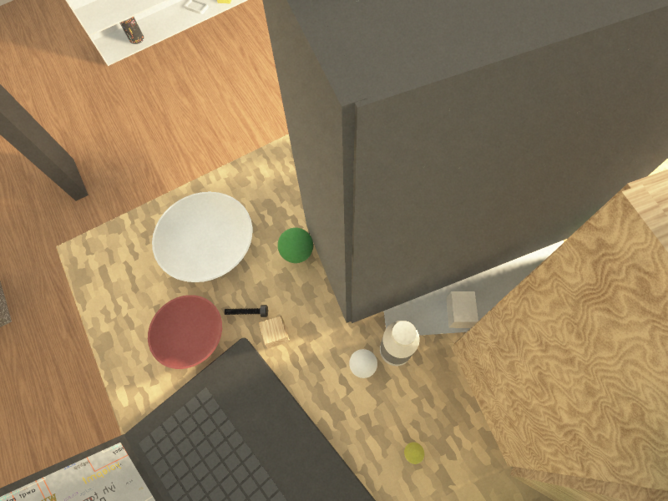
- the point at <170, 382> distance from the bowl located at <184, 331> (meters): 0.075
- distance between the bottle located at <399, 342> and the block located at <462, 309> (meters): 0.140
- depth at the point at <170, 382> (meters): 0.624
- lens-to-block located at <462, 309> distance (meters): 0.616
- the point at <97, 39> distance to camera (meters): 1.925
- distance from the point at <596, 430> to the point at <189, 355> (meters): 0.517
- more remote of the bottle located at <399, 342> and the bowl located at <184, 331>: bowl
